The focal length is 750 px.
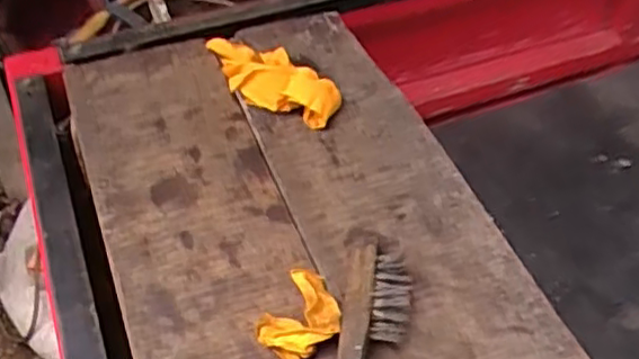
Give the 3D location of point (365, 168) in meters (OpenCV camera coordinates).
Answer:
(0.045, -0.011, 0.727)

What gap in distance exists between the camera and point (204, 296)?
62.6 centimetres

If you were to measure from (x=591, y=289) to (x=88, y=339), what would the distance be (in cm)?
71.6

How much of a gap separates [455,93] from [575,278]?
383 millimetres

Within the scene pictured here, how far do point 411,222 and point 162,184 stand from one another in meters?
0.24

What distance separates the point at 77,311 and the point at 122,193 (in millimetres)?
117

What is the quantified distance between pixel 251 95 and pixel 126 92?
13.7 cm

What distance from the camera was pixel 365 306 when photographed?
602mm

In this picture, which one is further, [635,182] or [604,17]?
[604,17]

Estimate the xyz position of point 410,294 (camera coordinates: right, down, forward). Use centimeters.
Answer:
(7.5, 9.5, 61.9)

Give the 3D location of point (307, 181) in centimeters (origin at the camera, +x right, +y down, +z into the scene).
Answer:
(-1.2, 0.2, 72.1)

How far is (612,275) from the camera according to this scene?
1.06m

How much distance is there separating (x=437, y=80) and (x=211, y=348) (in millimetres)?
775

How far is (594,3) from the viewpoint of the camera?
1261 mm

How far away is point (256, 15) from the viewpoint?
40.16 inches

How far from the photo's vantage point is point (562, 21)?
1263 mm

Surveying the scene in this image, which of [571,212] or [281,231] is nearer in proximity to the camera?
[281,231]

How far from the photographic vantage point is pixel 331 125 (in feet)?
2.52

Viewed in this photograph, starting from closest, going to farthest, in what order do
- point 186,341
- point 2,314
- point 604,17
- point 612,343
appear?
point 186,341 → point 612,343 → point 604,17 → point 2,314

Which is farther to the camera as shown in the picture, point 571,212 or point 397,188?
point 571,212

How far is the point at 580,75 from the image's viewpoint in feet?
4.40

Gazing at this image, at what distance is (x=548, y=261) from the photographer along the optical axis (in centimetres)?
108.4

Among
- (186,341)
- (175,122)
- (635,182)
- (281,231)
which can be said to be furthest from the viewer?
(635,182)
